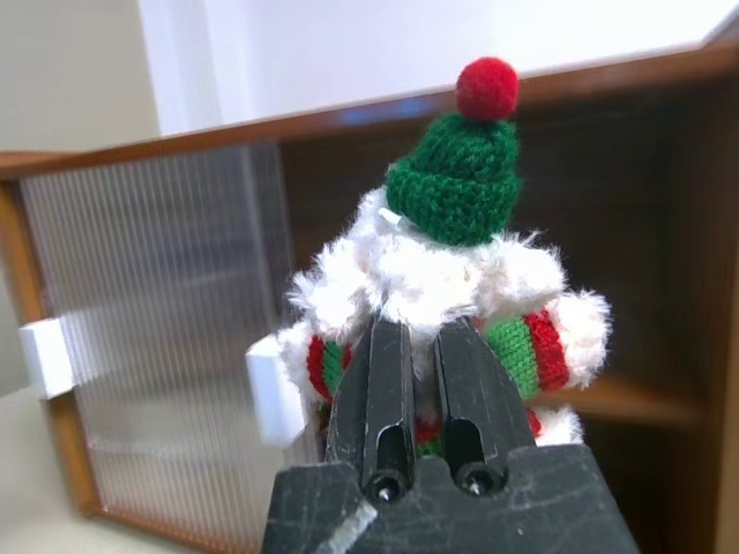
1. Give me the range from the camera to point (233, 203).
297 mm
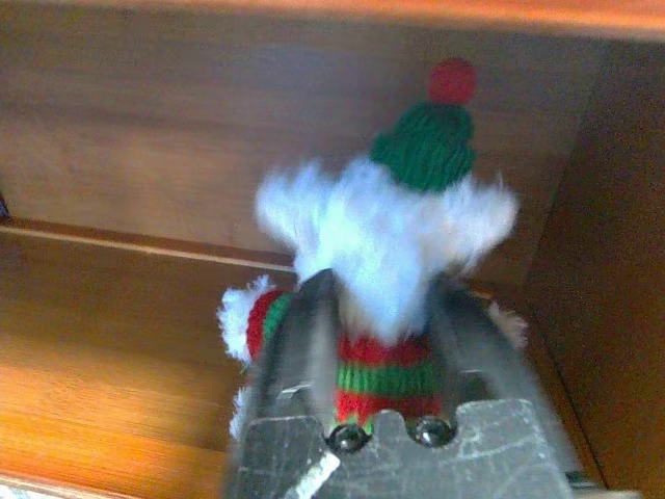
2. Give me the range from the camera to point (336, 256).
110 mm
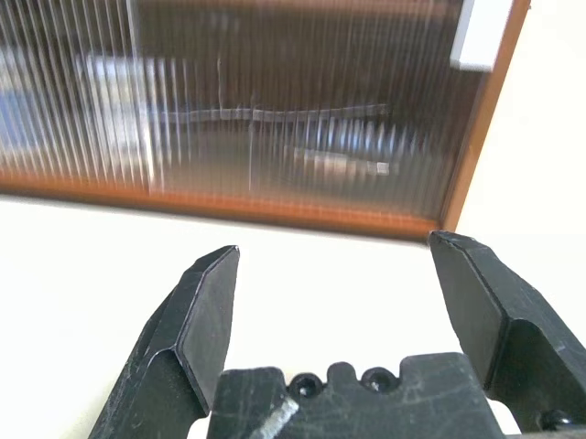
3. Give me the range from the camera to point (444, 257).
97 mm
